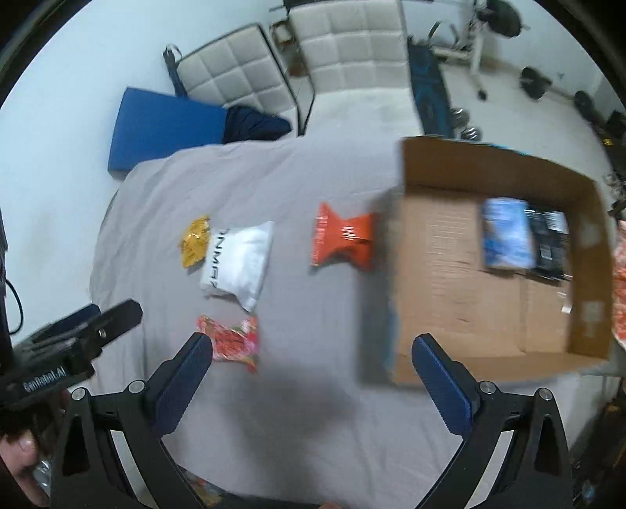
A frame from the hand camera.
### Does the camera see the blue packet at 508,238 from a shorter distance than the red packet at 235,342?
Yes.

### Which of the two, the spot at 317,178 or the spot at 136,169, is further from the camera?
The spot at 136,169.

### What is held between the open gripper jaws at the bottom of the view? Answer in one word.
Nothing

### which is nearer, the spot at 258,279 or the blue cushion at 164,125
The spot at 258,279.

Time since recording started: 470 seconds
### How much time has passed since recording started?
470 seconds have passed since recording started.

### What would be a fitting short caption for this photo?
Gripper above packets and a cardboard box

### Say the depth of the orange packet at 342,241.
About 330 mm.

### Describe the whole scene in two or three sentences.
A table covered with a pale grey cloth holds several small packets and an open cardboard box with more packets inside. Dark gripper jaws reach in from the bottom of the view. Behind the table are white padded chairs, and some weights sit on the floor.

